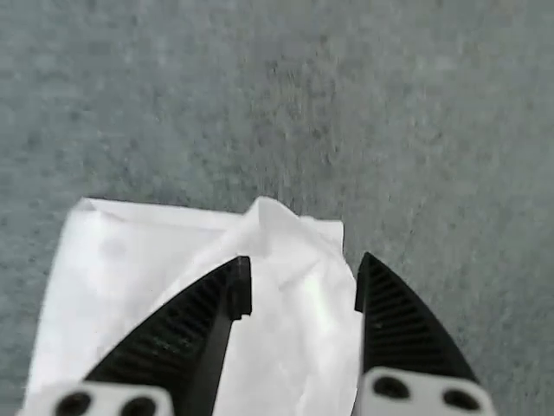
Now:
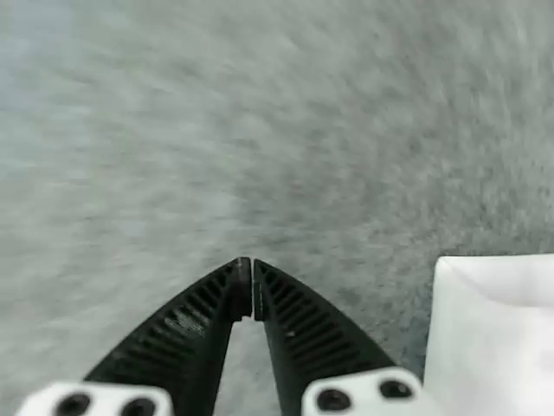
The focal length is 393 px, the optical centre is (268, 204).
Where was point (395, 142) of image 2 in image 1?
[57, 113]
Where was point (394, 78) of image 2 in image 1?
[61, 68]
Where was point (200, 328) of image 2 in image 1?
on the gripper
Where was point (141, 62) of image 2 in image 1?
out of view
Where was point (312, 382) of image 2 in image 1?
on the gripper
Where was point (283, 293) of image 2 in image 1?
on the gripper
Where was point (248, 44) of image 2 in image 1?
out of view
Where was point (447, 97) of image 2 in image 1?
[102, 91]
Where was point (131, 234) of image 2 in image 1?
out of view
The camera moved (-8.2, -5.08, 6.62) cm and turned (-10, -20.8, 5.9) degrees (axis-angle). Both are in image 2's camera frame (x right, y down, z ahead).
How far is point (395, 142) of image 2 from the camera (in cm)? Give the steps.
In image 1: (57, 113)
Lens distortion: small
Without the rotation = (57, 113) rotated by (10, 20.8, -5.9) degrees = (200, 66)
Disparity in x = 200 - 395 = -195 px
Pixels from centre = 200 - 268 = -68 px
Depth = (focal length * move right - pixels from centre * move ahead) / disparity = (393 * (-8.2) - (-68) * 6.62) / (-195) = (-3222.6 - (-450.16)) / (-195) = -2772.44 / (-195) = 14.2 cm
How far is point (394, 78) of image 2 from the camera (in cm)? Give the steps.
In image 1: (61, 68)
Lens distortion: small
Without the rotation = (61, 68) rotated by (10, 20.8, -5.9) degrees = (197, 22)
Disparity in x = 197 - 394 = -197 px
Pixels from centre = 197 - 268 = -71 px
Depth = (focal length * move right - pixels from centre * move ahead) / disparity = (393 * (-8.2) - (-71) * 6.62) / (-197) = (-3222.6 - (-470.02)) / (-197) = -2752.58 / (-197) = 14.0 cm
